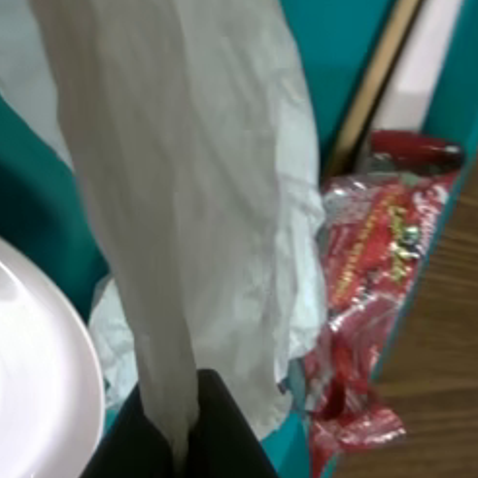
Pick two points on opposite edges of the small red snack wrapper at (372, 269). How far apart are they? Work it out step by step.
Real span ≈ 12.8 cm
Edges: (331, 460), (403, 132)
Span in the image = √((403 − 331)² + (460 − 132)²) = 336 px
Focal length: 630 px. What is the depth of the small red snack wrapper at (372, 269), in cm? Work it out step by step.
Distance from the camera = focal length × real span ÷ span in the image = 630 × 12.8 ÷ 336 = 24.0 cm
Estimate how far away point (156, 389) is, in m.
0.081
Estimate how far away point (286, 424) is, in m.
0.281
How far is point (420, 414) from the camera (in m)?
0.306
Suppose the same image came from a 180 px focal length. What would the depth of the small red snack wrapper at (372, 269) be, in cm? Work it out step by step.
Distance from the camera = focal length × real span ÷ span in the image = 180 × 12.8 ÷ 336 = 6.9 cm
